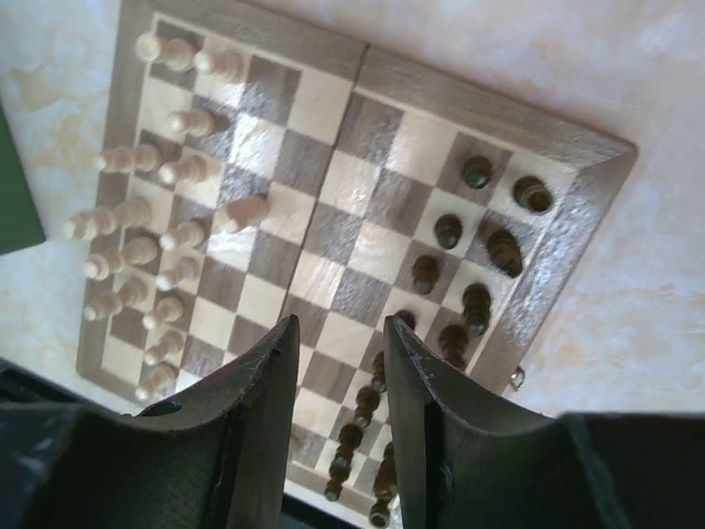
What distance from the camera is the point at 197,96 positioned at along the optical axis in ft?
0.805

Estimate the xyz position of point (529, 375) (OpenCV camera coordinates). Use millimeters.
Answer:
(114, 69, 276)

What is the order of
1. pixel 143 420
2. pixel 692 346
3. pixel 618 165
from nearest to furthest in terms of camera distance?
pixel 143 420 → pixel 618 165 → pixel 692 346

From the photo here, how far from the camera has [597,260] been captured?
247 millimetres

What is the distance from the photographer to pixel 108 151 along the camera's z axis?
23.0 centimetres

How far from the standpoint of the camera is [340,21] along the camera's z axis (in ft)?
0.786

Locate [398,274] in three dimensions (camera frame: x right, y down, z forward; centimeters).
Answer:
(2.7, 0.4, 25.0)

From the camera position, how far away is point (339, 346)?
27.3 cm

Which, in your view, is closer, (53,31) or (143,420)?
(143,420)

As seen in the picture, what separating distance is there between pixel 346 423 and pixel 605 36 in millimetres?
267

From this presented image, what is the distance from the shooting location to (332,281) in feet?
0.854

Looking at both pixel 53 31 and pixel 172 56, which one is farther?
pixel 53 31

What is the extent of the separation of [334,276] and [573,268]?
132 millimetres

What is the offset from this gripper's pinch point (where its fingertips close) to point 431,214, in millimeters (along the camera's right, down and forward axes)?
(47, -49, 86)

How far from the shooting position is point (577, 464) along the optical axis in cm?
3.3

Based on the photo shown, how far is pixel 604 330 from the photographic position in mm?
257

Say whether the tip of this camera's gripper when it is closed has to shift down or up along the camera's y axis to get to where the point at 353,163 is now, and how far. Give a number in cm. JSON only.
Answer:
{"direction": "up", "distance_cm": 7.7}

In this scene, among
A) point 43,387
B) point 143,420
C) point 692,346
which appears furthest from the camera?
point 43,387

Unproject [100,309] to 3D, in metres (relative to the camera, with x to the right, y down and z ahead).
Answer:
(-0.153, 0.025, 0.261)

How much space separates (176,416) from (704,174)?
0.271 meters

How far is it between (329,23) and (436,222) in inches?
5.00

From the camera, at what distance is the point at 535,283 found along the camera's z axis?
0.768ft

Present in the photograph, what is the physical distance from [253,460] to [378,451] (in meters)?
0.237

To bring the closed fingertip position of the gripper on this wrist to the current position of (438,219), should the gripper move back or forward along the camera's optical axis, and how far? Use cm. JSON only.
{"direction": "forward", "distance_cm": 8.5}

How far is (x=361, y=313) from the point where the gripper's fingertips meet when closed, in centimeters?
11.4

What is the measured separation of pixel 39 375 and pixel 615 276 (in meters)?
0.462

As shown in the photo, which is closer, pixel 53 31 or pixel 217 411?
pixel 217 411
